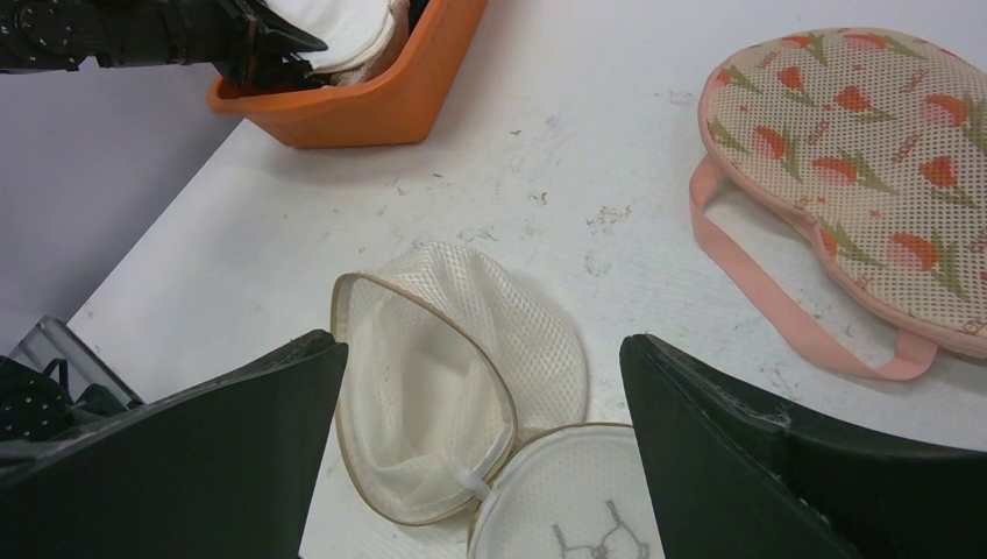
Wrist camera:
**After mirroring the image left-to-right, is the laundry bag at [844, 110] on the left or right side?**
left

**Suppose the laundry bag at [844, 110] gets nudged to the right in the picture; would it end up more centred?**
no

